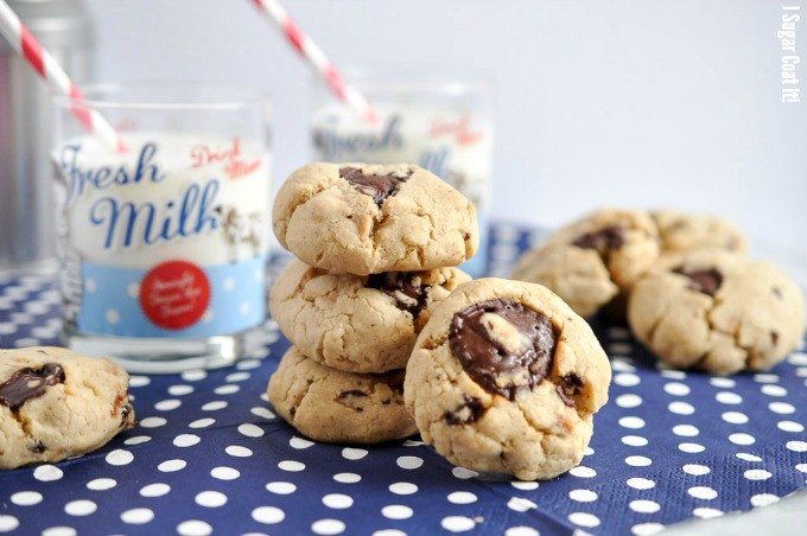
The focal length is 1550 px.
**Question:** Tell me how far it is between the chocolate chunk cookie at <373, 219> and the chocolate chunk at <500, 353>. Use a full sentence.
**Answer:** The vector from the chocolate chunk cookie at <373, 219> to the chocolate chunk at <500, 353> has a length of 52 mm.

**Question:** What's the camera's distance to the clear glass tumbler at <165, 224>? Use a full sentence.
**Answer:** The camera sees the clear glass tumbler at <165, 224> at a depth of 493 mm.

**Question:** The chocolate chunk cookie at <373, 219> vs the red circular label at <175, 294>, which is nearer the lens? Use a full sentence.
**Answer:** In the comparison between the chocolate chunk cookie at <373, 219> and the red circular label at <175, 294>, the closer to the camera is the chocolate chunk cookie.

